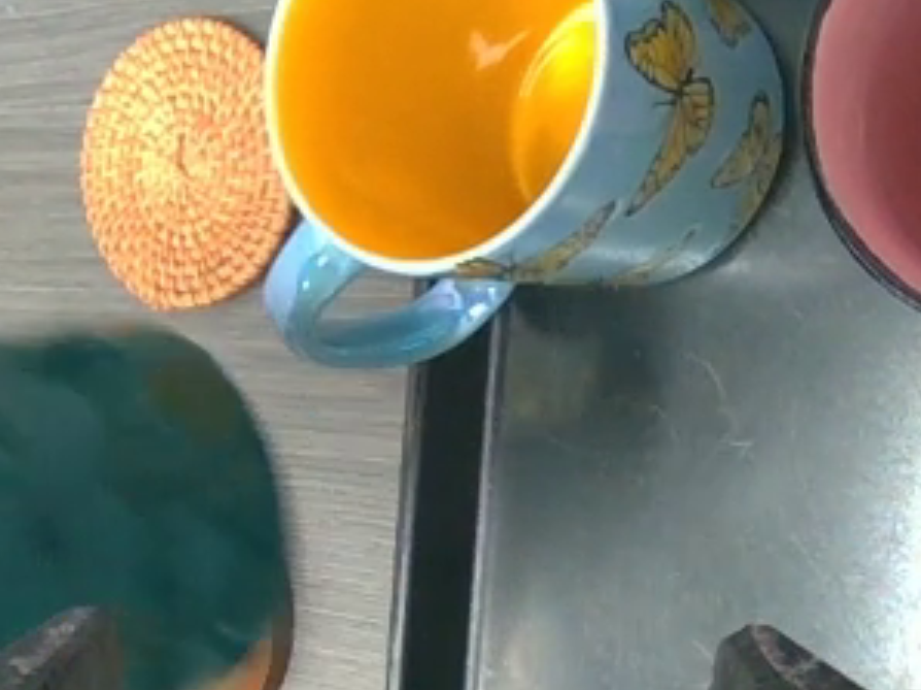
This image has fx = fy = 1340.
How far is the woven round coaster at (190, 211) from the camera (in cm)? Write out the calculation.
Actual size ≈ 9.7 cm
Edges: (154, 30), (205, 304)
Size in the image = √((205 - 154)² + (304 - 30)²) = 279 px
Depth = focal length · actual size / size in the image = 1340 · 9.7 / 279 = 46.6 cm
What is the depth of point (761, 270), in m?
0.361
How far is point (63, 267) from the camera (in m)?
0.505
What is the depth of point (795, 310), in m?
0.358
